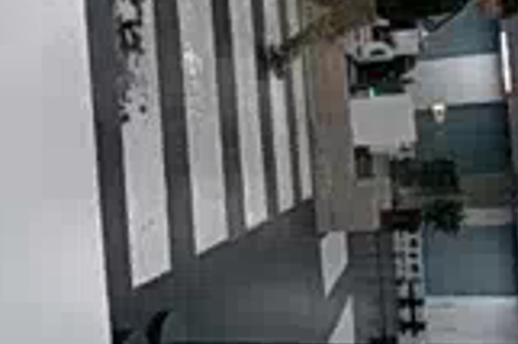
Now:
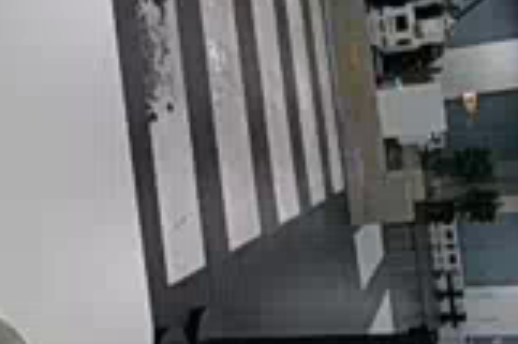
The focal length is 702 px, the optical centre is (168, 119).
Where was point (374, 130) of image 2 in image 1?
[345, 138]
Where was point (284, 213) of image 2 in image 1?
[252, 219]
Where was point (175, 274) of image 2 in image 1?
[139, 277]
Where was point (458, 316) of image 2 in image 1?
[418, 325]
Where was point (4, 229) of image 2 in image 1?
out of view
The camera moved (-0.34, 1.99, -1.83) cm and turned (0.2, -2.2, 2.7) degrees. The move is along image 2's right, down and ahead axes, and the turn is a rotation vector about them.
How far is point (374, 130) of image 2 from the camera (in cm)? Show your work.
Match in image 1: (345, 138)
Lens distortion: small
Corrected for the turn = (345, 138) rotated by (-0.2, 2.2, -2.7) degrees = (375, 132)
Disparity in y = 132 − 130 = 2 px, too small to triangulate
Depth ≈ 753.6 cm
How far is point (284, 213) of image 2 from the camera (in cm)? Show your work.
Match in image 1: (252, 219)
Lens distortion: small
Corrected for the turn = (252, 219) rotated by (-0.2, 2.2, -2.7) degrees = (284, 217)
Disparity in y = 217 − 213 = 4 px, too small to triangulate
Depth ≈ 428.4 cm
